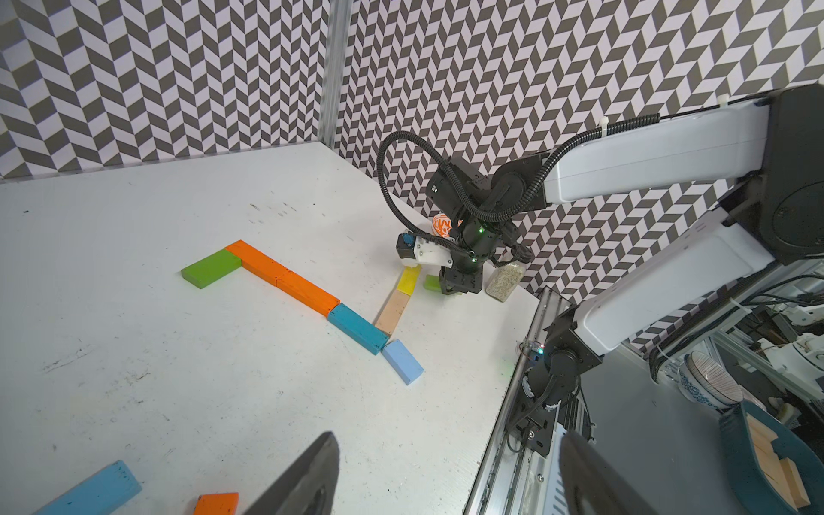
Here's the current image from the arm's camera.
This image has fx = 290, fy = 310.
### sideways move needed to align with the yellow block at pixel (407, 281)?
51 mm left.

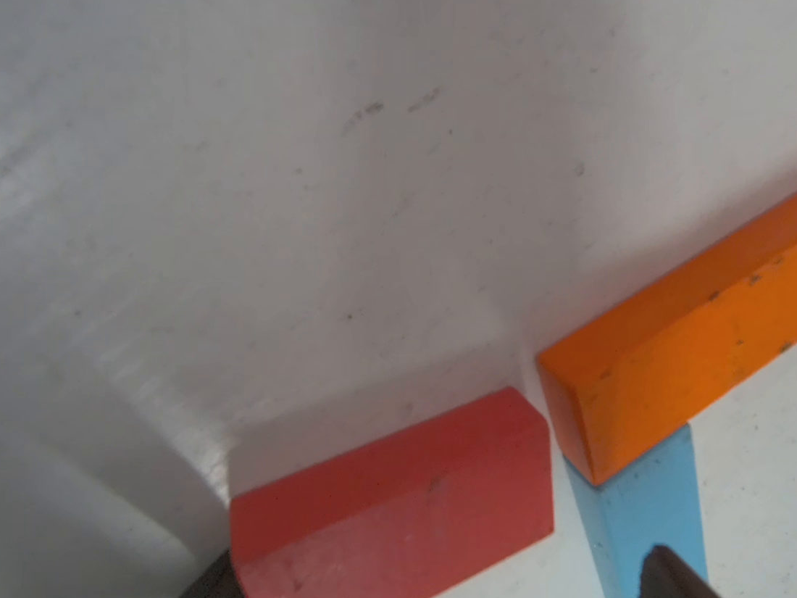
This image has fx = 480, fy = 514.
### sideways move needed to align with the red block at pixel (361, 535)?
11 mm left.

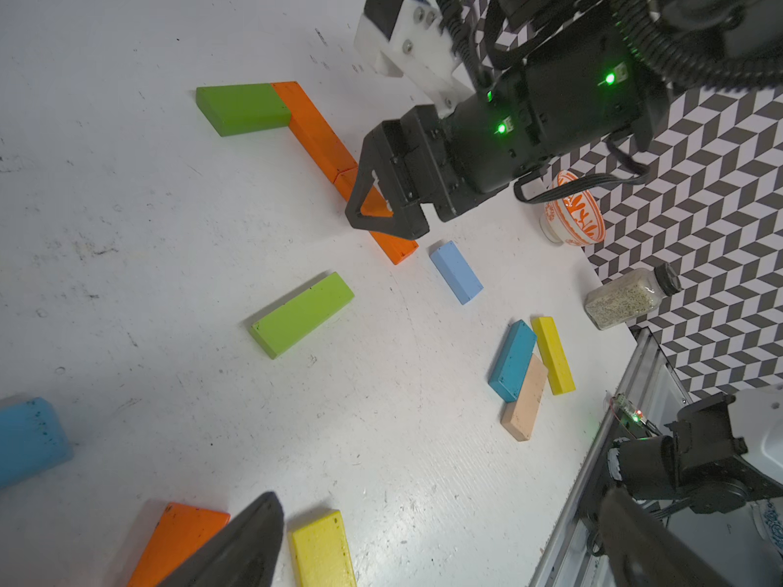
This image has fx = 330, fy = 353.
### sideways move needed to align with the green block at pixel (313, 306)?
84 mm left.

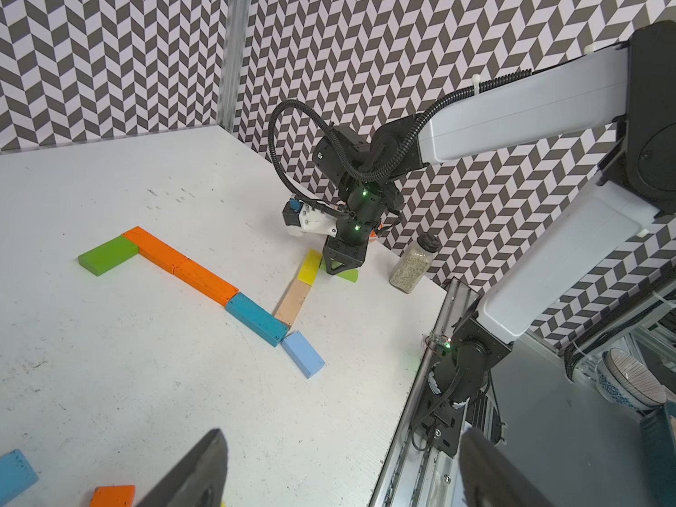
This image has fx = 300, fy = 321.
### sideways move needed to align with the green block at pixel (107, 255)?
297 mm left.

